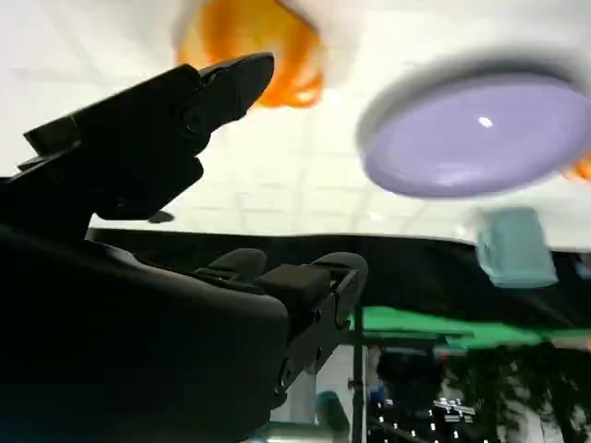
> From the camera, how far is the spot at pixel (307, 197) (inches)?
The spot at pixel (307, 197) sits about 19 inches away.
> From the camera, how far is the spot at pixel (507, 367) (inches)?
The spot at pixel (507, 367) sits about 141 inches away.
> From the camera, how far is the spot at pixel (256, 20) (inches)?
The spot at pixel (256, 20) sits about 9 inches away.
> From the camera, how far is the spot at pixel (521, 303) (inches)?
The spot at pixel (521, 303) sits about 38 inches away.
